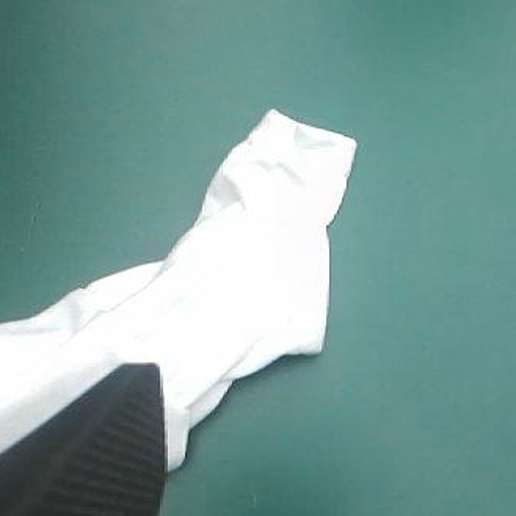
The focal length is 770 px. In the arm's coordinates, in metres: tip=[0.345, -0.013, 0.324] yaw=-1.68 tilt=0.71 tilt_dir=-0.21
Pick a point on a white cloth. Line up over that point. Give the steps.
White cloth: at (234, 301)
Spot straight below the gripper: (315, 470)
Error right in the image: about -0.041 m
Error up in the image: about 0.072 m
Image right, in the arm's axes = (cos(yaw), sin(yaw)) = (cos(-1.68), sin(-1.68)) = (-0.109, -0.994)
Image up, in the arm's axes = (-sin(yaw), cos(yaw)) = (0.994, -0.109)
Move = error right * image right + error up * image up = -0.041 * (-0.109, -0.994) + 0.072 * (0.994, -0.109) = (0.076, 0.033) m
Target = tip + move = (0.345, -0.013) + (0.076, 0.033) = (0.421, 0.020) m
Length of the move = sqrt(0.076^2 + 0.033^2) = 0.083 m
Lined up already (within 0.02 m)? 0.083 >= 0.02, so no
